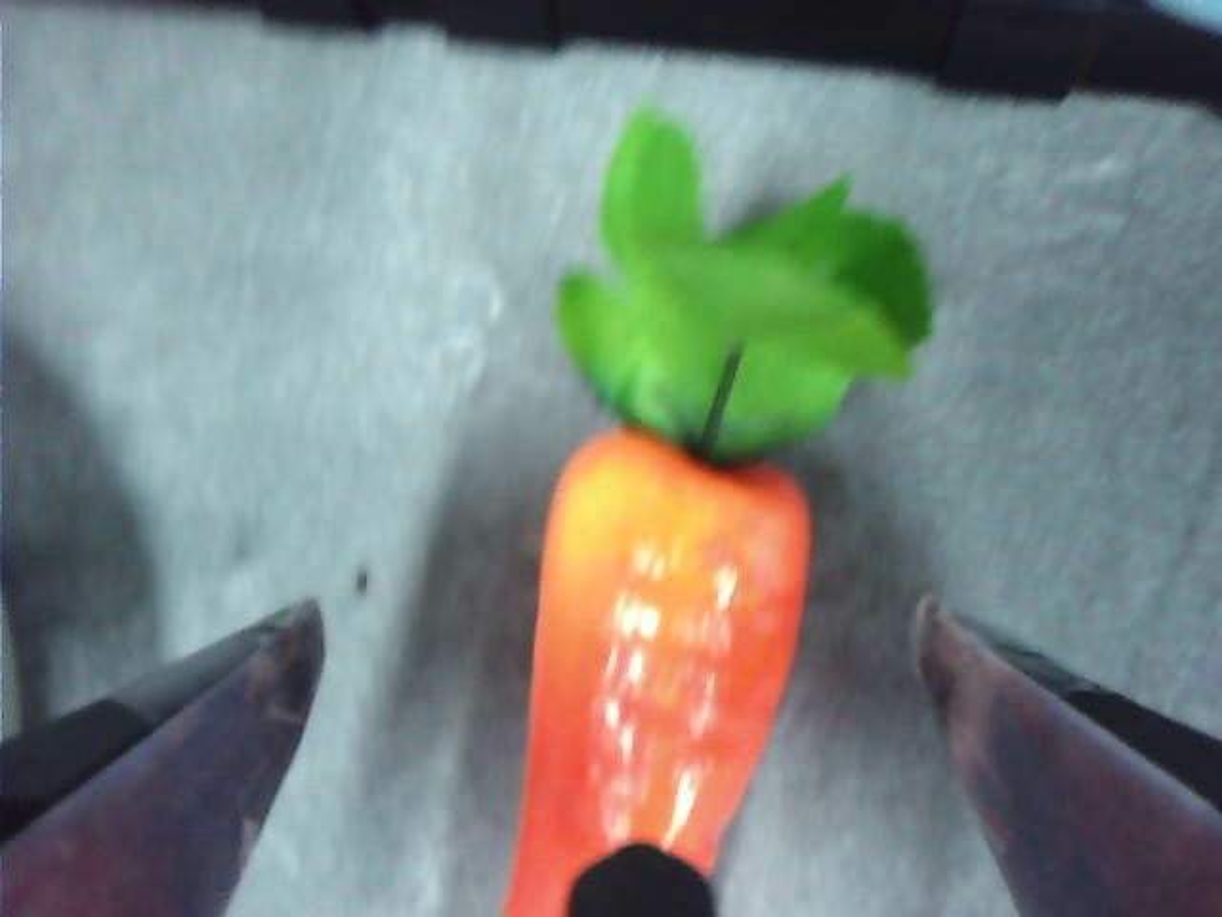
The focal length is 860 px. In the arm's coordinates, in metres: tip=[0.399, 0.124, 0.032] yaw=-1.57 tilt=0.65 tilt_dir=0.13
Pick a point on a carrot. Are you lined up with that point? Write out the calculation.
Carrot: at (669, 633)
Where the gripper would land if lowered vertically: (625, 622)
Error right in the picture: about 0.007 m
Error up in the picture: about -0.003 m
Picture right, in the arm's axes = (cos(yaw), sin(yaw)) = (cos(-1.57), sin(-1.57)) = (0.001, -1.000)
Picture up, in the arm's axes = (-sin(yaw), cos(yaw)) = (1.000, 0.001)
Move = error right * picture right + error up * picture up = 0.007 * (0.001, -1.000) + (-0.003) * (1.000, 0.001) = (-0.003, -0.007) m
Target = tip + move = (0.399, 0.124) + (-0.003, -0.007) = (0.396, 0.117) m
Distance to move = sqrt((-0.003)^2 + (-0.007)^2) = 0.008 m
Lined up (within 0.02 m)? 0.008 < 0.02, so yes
